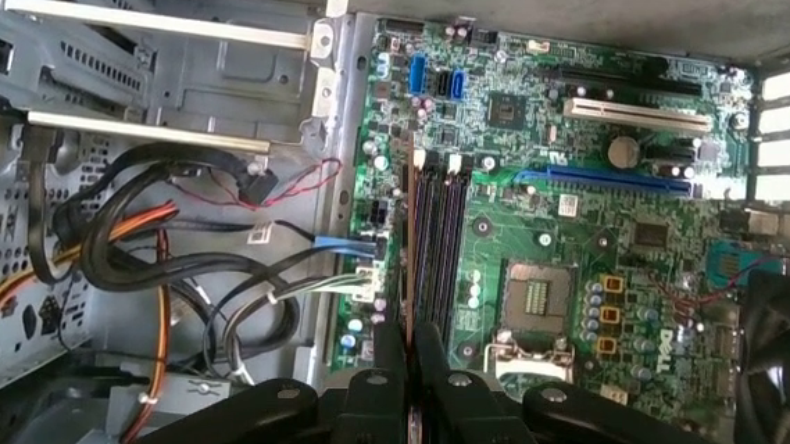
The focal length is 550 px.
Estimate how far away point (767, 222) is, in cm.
31.6
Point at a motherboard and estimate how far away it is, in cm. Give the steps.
Location: (550, 186)
Endpoints: (356, 185), (777, 262)
Apparent size = √((777 - 356)² + (262 - 185)²) = 428 px
Actual size ≈ 24.5 cm
Depth = focal length · actual size / apparent size = 550 · 24.5 / 428 = 31.5 cm
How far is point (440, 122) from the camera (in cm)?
33.2
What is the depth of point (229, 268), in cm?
29.1
